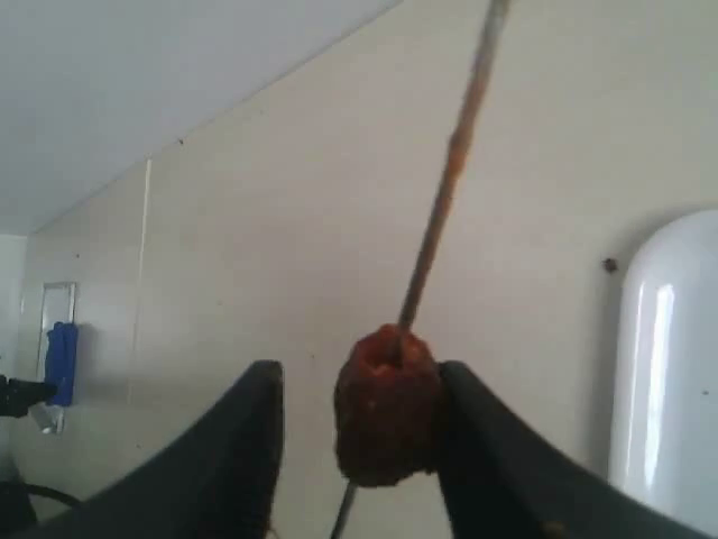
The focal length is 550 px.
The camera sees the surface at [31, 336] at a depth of 151.2 centimetres.
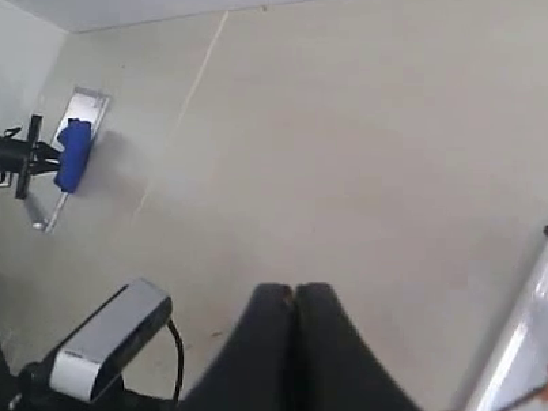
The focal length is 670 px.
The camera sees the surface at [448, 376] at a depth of 40.1 centimetres.
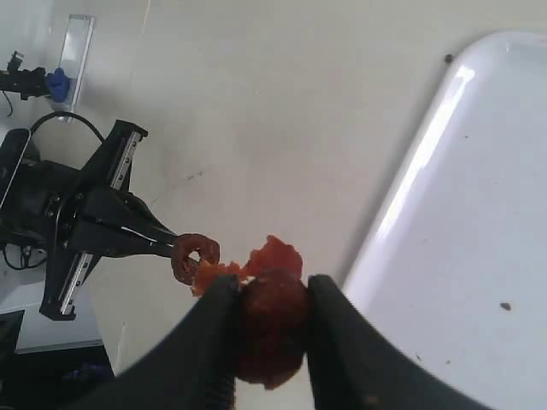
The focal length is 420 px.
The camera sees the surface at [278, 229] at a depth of 39.1 centimetres.
